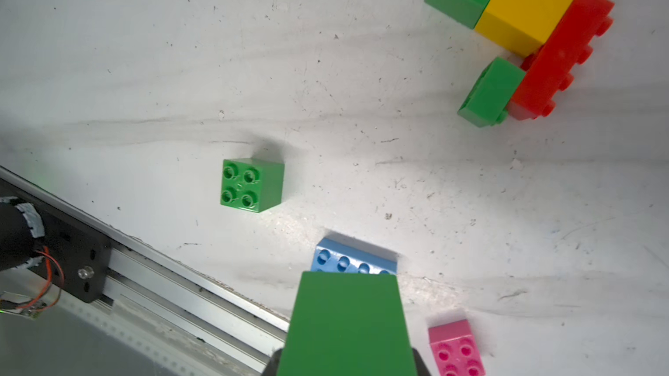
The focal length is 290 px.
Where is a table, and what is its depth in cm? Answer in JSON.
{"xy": [391, 71], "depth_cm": 21.5}
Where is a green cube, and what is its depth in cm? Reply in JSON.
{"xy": [347, 320], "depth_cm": 8.0}
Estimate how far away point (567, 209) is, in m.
0.203
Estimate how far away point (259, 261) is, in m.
0.258
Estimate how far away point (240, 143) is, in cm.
24.7
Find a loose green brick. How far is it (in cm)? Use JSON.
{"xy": [251, 185], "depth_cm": 20.7}
